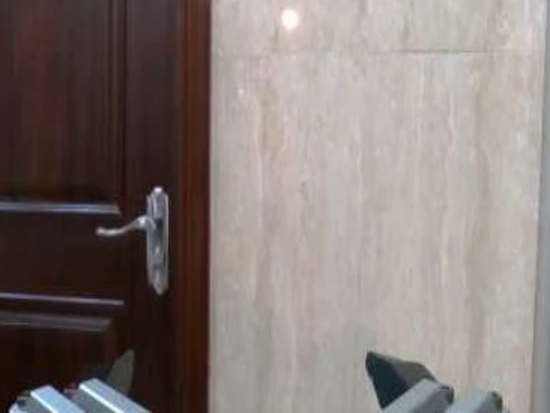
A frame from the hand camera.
The distance separating the surface at (12, 24) and the surface at (87, 14) is roughly 5.9 inches.
Of the surface at (128, 93) and the surface at (433, 141), the one farther from the camera is the surface at (128, 93).
The distance between the lens and the surface at (101, 308) is 34.3 inches.
The straight-line distance between the surface at (128, 93) and the surface at (314, 254) is 15.6 inches.
Relative to the camera, the surface at (12, 24) sits at a depth of 33.9 inches.
Between the surface at (8, 102) and the surface at (314, 254), the nearer to the camera turns out to be the surface at (314, 254).
In the real scene, the surface at (101, 308) and the surface at (8, 102) are separated by 13.4 inches, point to point.
The surface at (87, 14) lies at roughly 33.5 inches from the camera.
